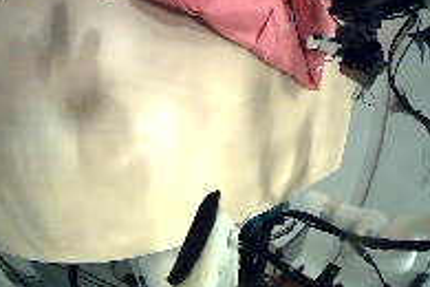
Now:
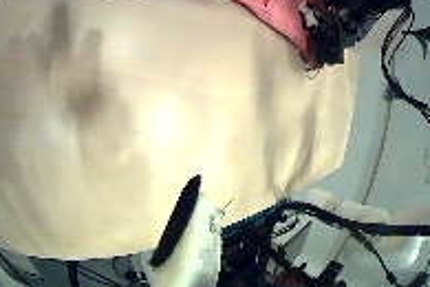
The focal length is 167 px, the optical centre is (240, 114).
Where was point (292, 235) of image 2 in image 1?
[290, 237]
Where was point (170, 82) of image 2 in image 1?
[169, 88]
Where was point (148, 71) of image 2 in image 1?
[146, 77]
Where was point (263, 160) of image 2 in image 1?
[261, 163]
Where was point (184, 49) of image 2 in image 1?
[182, 55]
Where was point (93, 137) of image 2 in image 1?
[93, 140]
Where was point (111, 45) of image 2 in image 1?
[109, 51]
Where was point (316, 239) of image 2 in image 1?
[314, 240]
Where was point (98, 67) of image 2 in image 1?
[96, 73]
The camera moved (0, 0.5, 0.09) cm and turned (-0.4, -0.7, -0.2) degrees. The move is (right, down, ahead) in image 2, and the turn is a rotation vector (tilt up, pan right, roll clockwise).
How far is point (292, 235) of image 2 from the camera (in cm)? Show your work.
Match in image 1: (290, 237)
Lens distortion: too large to triangulate
Depth by eye ≈ 103.4 cm
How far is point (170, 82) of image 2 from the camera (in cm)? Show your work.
Match in image 1: (169, 88)
Lens distortion: too large to triangulate
Depth by eye ≈ 18.6 cm
